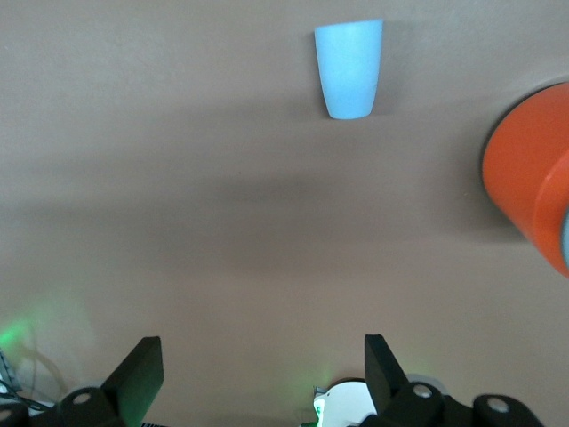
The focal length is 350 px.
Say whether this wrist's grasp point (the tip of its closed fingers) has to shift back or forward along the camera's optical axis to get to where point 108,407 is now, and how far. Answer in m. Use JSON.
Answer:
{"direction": "back", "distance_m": 0.062}

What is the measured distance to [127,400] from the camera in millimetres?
117

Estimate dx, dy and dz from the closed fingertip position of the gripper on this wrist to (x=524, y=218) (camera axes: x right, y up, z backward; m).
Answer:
(0.248, 0.056, -0.177)

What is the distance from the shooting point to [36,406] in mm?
969

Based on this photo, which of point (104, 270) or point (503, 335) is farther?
point (104, 270)

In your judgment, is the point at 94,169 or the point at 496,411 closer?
the point at 496,411

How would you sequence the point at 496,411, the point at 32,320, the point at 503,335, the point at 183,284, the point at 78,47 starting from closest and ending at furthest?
1. the point at 496,411
2. the point at 78,47
3. the point at 503,335
4. the point at 183,284
5. the point at 32,320

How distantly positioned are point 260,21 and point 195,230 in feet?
1.137

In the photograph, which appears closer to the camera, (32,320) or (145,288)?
(145,288)

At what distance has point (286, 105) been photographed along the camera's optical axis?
0.480 metres

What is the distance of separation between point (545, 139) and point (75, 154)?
0.671m

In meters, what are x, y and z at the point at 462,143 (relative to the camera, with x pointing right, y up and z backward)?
(0.232, 0.094, -0.450)

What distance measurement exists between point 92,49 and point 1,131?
262mm

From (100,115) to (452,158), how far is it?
0.540 metres

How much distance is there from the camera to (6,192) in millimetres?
670

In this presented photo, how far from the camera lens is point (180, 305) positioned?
692 mm

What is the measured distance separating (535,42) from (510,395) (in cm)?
56.8

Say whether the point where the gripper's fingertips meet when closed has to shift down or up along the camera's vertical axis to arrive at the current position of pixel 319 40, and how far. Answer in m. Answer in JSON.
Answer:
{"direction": "up", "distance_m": 0.258}

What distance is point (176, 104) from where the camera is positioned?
1.691ft

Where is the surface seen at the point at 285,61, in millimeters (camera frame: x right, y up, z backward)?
(-1, 204, -457)

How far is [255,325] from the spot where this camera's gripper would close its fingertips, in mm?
529

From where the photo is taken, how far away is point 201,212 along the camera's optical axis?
586mm

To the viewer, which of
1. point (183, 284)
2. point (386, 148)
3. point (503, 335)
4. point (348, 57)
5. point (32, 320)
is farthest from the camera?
point (32, 320)

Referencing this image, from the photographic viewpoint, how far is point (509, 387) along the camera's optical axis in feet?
1.949

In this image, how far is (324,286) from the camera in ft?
1.946

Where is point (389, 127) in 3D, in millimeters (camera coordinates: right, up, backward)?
(139, 118, -462)

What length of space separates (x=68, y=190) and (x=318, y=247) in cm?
47.1
